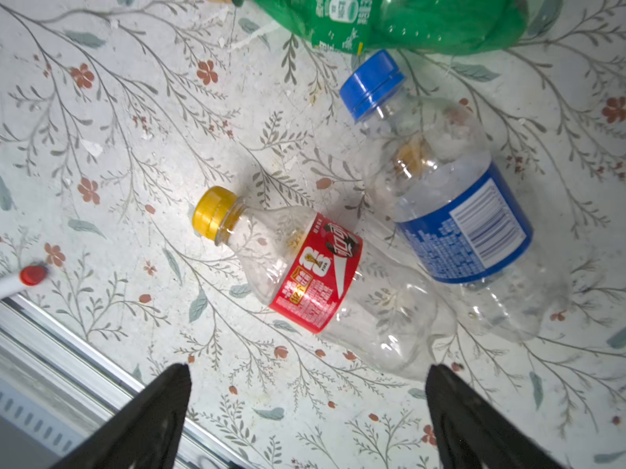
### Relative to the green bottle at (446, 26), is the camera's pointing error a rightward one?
no

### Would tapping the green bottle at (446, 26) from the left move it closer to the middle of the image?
no

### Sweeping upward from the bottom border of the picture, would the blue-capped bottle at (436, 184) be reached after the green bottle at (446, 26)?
no

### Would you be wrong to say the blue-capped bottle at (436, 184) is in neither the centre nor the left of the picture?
no

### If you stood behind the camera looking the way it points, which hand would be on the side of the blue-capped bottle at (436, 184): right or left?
right

